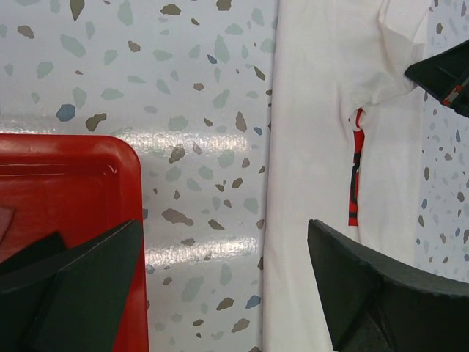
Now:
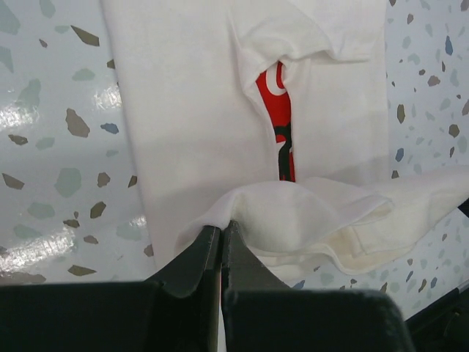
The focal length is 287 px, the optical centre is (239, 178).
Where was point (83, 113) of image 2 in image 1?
[246, 117]
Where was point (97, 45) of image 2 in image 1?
[263, 79]
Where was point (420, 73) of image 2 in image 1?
[439, 149]
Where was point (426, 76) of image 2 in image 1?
[443, 152]
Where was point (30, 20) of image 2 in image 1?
[235, 57]
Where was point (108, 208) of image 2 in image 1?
[243, 184]
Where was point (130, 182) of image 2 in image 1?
[260, 170]
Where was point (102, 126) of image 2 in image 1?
[254, 128]
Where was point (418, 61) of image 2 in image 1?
[439, 140]
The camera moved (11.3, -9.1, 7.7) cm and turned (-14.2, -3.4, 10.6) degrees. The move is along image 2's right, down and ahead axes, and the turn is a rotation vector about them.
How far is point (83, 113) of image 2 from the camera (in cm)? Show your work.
In image 1: (246, 117)
Lens distortion: small
With the camera's turn undone = (246, 117) rotated by (14.2, 3.4, -10.6) degrees = (245, 35)
Disparity in x = 245 - 83 = 162 px
Pixels from centre = 245 - 239 = 6 px
Depth = (focal length * move right - pixels from centre * move ahead) / disparity = (287 * 11.3 - 6 * 7.7) / 162 = (3243.1 - 46.2) / 162 = 3196.9 / 162 = 19.7 cm
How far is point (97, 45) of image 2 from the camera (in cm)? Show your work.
In image 1: (263, 79)
Lens distortion: small
With the camera's turn undone = (263, 79) rotated by (14.2, 3.4, -10.6) degrees = (256, -15)
Disparity in x = 256 - 97 = 159 px
Pixels from centre = 256 - 239 = 17 px
Depth = (focal length * move right - pixels from centre * move ahead) / disparity = (287 * 11.3 - 17 * 7.7) / 159 = (3243.1 - 130.9) / 159 = 3112.2 / 159 = 19.6 cm
